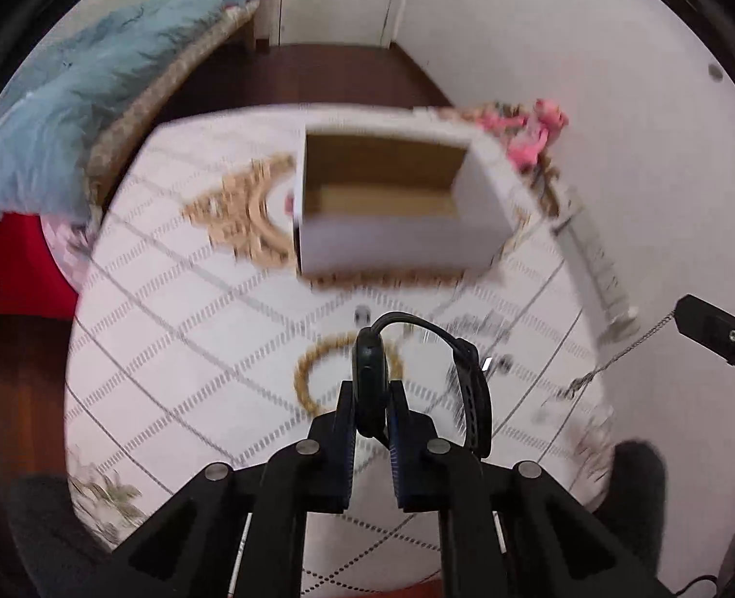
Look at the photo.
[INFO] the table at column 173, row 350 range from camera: 0.203 meters
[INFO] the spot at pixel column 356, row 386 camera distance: 0.102 meters
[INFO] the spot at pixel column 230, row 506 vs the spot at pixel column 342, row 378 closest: the spot at pixel column 230, row 506
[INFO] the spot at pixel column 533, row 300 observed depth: 0.284 meters
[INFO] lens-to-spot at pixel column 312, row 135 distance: 0.248 meters
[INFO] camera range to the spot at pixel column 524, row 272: 0.298 meters
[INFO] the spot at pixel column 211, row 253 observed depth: 0.247 meters
